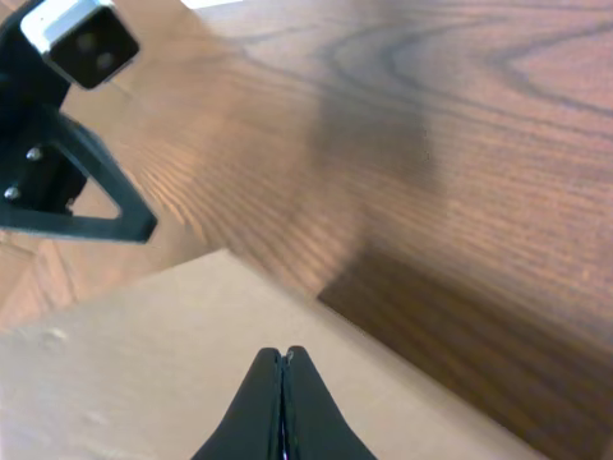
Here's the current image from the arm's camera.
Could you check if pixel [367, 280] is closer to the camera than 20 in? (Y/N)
Y

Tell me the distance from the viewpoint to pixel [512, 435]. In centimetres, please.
21.7 cm

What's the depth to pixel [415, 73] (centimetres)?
35.8 cm

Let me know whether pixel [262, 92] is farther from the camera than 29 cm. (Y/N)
Y

